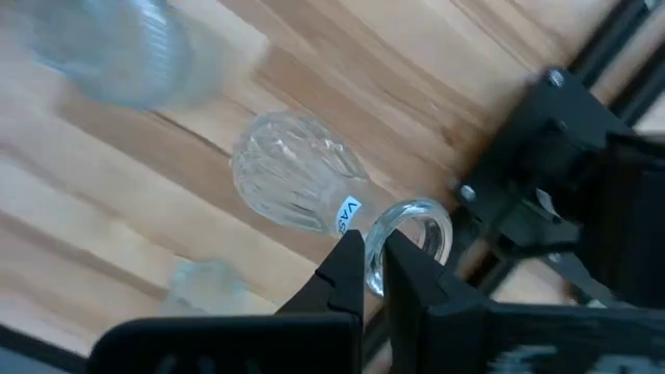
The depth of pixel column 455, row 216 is 29.1 cm.
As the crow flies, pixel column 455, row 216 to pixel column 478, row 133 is 7.3 cm.
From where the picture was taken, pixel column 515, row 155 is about 26.5 cm away.
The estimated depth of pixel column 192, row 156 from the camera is 26.1 cm.
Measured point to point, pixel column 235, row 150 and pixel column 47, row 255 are 17.6 cm apart.
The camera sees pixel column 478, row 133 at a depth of 28.3 cm.
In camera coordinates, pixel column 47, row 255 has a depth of 26.8 cm.
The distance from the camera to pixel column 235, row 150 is 25.7 cm.
